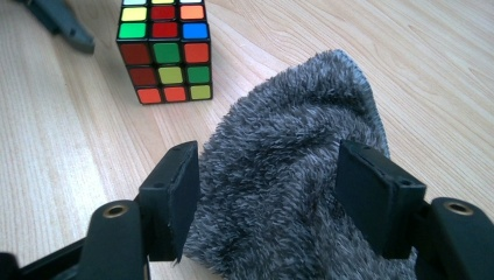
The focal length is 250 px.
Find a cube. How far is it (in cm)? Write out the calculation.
Position in the image: (163, 36)
Edge pixels: (121, 53), (210, 49)
Span in pixels = sqrt((210 - 121)**2 + (53 - 49)**2) = 89 px
Real span ~ 5.4 cm
Depth = focal length * real span / span in pixels = 250 * 5.4 / 89 = 15.2 cm
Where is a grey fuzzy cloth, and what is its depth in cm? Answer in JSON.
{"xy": [273, 231], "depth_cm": 11.1}
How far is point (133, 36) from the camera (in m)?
0.149
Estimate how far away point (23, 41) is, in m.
0.221
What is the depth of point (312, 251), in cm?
10.5
